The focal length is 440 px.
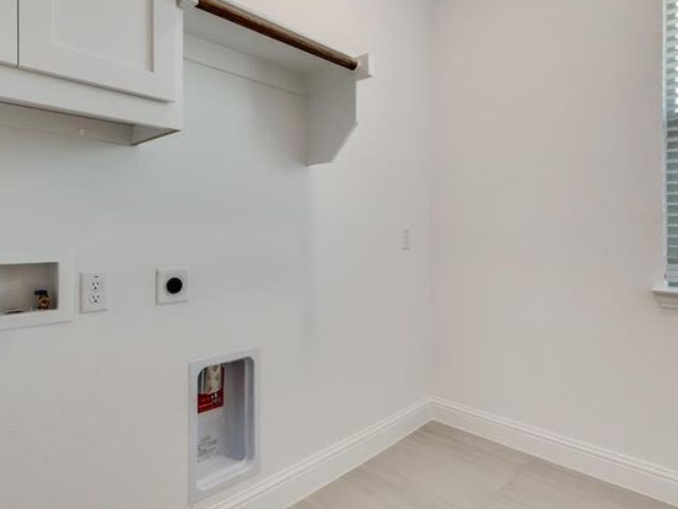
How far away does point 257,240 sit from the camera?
1.60 m

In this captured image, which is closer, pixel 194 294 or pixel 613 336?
pixel 194 294

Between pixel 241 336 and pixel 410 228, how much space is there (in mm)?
1129

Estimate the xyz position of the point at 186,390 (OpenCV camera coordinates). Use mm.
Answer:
(-491, 426, 1413)

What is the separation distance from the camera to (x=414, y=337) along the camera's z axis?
2410 millimetres

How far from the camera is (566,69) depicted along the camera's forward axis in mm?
2027

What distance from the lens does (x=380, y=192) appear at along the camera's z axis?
212cm

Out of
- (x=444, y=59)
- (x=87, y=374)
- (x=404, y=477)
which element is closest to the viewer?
(x=87, y=374)

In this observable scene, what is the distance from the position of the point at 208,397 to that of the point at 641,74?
6.95 ft

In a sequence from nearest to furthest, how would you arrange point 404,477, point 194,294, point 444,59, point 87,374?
point 87,374 < point 194,294 < point 404,477 < point 444,59

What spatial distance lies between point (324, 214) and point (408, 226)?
617mm

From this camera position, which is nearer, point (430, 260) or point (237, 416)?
point (237, 416)

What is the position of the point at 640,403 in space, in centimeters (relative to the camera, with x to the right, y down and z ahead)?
(123, 60, 196)

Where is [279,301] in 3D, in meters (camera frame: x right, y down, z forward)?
(-0.23, 0.17, 1.70)

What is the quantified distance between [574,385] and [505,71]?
151 centimetres

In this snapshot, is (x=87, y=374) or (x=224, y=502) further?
(x=224, y=502)

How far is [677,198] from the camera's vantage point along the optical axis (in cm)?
184

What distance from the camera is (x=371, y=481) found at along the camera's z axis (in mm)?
1960

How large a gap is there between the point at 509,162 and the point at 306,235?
44.3 inches

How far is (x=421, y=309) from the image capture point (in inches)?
96.5

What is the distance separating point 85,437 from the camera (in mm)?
1197

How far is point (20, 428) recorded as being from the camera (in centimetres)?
108

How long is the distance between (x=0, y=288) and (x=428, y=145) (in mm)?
2025
